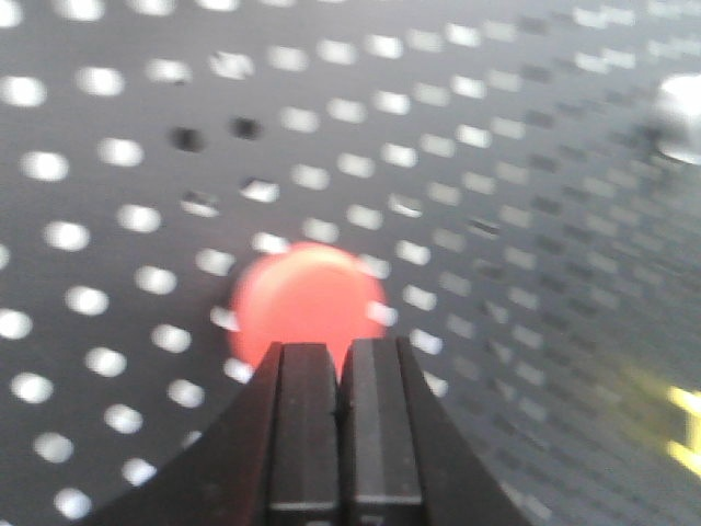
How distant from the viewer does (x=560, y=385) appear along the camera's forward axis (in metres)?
0.229

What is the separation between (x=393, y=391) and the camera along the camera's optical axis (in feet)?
0.305

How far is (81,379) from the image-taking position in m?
0.138

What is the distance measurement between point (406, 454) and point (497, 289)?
0.432ft

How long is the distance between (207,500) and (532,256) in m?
0.171

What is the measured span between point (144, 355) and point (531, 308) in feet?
0.472

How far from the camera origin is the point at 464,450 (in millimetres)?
79

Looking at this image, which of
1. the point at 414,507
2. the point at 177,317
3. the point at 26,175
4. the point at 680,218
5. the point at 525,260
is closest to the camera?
the point at 414,507

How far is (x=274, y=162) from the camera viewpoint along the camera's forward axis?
0.494 feet

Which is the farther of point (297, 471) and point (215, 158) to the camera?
point (215, 158)

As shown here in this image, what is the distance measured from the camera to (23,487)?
0.136 metres

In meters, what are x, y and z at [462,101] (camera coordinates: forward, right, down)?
(0.178, 0.041, -0.046)

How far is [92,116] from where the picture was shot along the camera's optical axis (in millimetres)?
128

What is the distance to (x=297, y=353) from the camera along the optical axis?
0.107 metres

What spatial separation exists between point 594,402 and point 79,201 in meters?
0.223

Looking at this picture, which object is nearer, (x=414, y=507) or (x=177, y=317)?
(x=414, y=507)

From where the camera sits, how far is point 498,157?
0.190 metres

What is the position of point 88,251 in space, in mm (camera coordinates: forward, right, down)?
(133, -61, 3)

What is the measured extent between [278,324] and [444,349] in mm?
77

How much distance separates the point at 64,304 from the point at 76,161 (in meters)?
0.035

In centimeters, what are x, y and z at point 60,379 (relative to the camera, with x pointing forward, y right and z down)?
(13.6, -6.9, 3.5)

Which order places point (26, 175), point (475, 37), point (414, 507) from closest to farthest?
point (414, 507) < point (26, 175) < point (475, 37)

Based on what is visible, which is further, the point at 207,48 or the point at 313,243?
the point at 313,243
